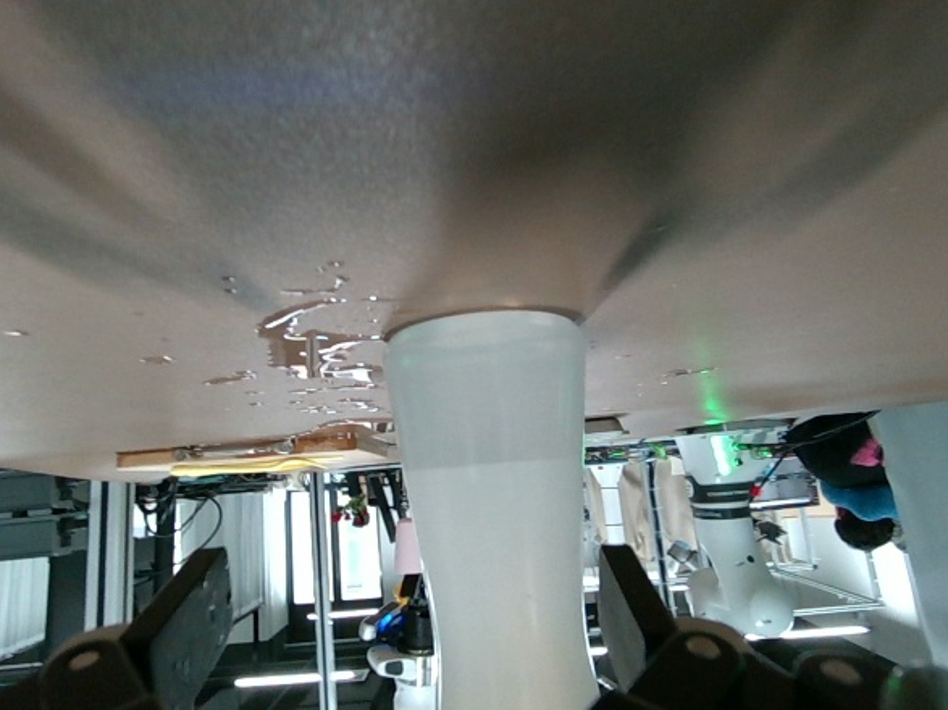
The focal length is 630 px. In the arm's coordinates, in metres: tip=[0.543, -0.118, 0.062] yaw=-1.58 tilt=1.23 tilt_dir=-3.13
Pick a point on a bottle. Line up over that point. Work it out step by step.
Bottle: pixel (488, 486)
Spot straight below the gripper: (403, 304)
Error right in the image ≈ 0.021 m
Error up in the image ≈ -0.018 m
Image right, in the arm's axes = (cos(yaw), sin(yaw)) = (cos(-1.58), sin(-1.58)) = (-0.009, -1.000)
Image up, in the arm's axes = (-sin(yaw), cos(yaw)) = (1.000, -0.009)
Move = error right · image right + error up · image up = 0.021 · (-0.009, -1.000) + (-0.018) · (1.000, -0.009) = (-0.018, -0.021) m
Target = tip + move = (0.543, -0.118) + (-0.018, -0.021) = (0.525, -0.139) m
Length of the move = √((-0.018)² + (-0.021)²) = 0.028 m
Lined up already (within 0.02 m)? 0.028 ≥ 0.02, so no
